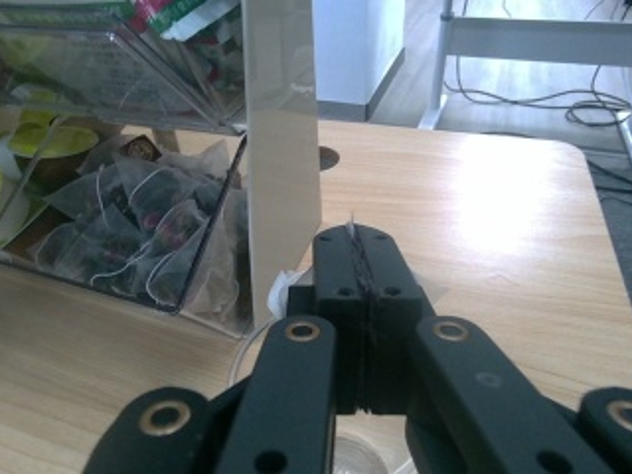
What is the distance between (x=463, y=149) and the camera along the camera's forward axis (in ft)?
1.41

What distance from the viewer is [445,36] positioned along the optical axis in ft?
5.26

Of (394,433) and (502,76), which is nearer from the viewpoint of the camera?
(394,433)

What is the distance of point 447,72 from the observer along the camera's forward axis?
2152mm

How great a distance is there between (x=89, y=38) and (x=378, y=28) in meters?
1.88

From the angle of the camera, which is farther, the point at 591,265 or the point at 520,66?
the point at 520,66

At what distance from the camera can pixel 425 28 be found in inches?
109.32

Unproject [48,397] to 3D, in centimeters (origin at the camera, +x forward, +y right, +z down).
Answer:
(24.3, -15.3, 9.2)

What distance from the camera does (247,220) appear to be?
0.771 feet

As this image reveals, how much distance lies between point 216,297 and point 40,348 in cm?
13.7

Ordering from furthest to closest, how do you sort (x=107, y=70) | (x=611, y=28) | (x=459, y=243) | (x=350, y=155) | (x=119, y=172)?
(x=611, y=28)
(x=350, y=155)
(x=459, y=243)
(x=119, y=172)
(x=107, y=70)

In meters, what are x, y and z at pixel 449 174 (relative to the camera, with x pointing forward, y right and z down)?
(0.396, 0.123, -0.057)

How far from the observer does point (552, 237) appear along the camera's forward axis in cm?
32.2

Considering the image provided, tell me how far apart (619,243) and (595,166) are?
1.346 ft

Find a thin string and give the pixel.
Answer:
(352, 230)

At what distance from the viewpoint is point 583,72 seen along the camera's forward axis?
6.870 ft

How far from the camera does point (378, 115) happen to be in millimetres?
1873

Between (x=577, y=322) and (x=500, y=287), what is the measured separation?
1.91 inches
